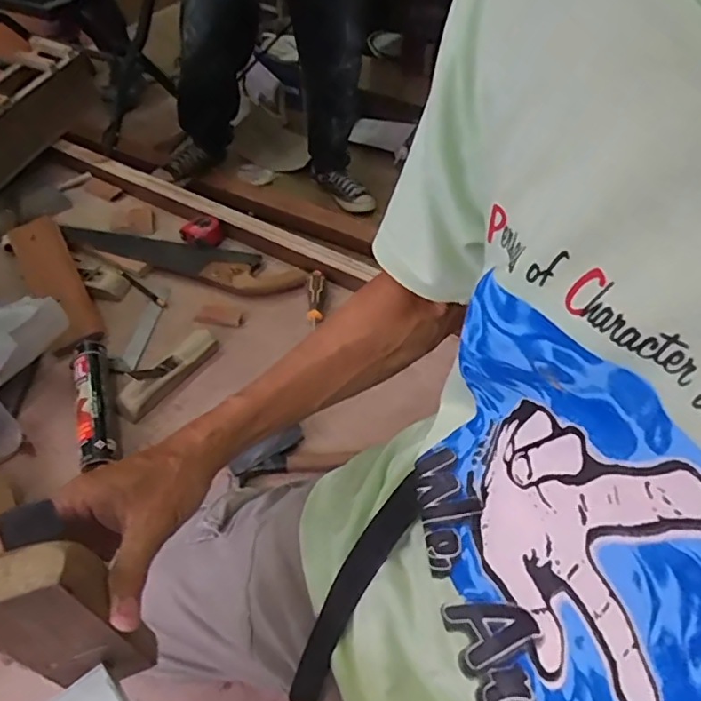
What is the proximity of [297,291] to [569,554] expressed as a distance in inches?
33.11

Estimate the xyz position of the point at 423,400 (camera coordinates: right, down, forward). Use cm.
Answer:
(11.6, 8.0, 88.0)

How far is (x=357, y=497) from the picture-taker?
45.3cm

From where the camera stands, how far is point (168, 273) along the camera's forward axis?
3.543 ft

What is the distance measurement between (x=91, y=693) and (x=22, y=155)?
119.7 cm

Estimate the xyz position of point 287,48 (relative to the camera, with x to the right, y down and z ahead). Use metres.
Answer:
(-0.220, -1.052, 1.976)

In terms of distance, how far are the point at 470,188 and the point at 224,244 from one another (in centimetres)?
89.9

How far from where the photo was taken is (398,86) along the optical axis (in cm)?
195.1

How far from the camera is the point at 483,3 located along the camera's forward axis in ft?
0.823

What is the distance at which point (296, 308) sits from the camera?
1.037 meters

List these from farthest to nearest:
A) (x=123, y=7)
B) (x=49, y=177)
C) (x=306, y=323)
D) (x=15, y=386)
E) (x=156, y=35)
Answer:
(x=156, y=35), (x=123, y=7), (x=49, y=177), (x=306, y=323), (x=15, y=386)

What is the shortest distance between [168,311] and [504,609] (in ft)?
2.807

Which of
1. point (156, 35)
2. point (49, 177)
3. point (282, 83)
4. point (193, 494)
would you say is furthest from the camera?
point (156, 35)

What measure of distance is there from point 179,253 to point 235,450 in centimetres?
80.6

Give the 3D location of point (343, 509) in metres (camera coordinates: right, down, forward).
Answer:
(-0.006, 0.132, 0.455)

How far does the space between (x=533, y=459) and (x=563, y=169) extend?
0.138 meters

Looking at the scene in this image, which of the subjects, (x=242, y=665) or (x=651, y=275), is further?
(x=242, y=665)

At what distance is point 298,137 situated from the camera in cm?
216.6

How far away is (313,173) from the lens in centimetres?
193.0

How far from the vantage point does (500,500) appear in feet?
1.005

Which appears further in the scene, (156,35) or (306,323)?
(156,35)

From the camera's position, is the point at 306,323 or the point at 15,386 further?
the point at 306,323

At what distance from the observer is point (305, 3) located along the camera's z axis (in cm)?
146.6
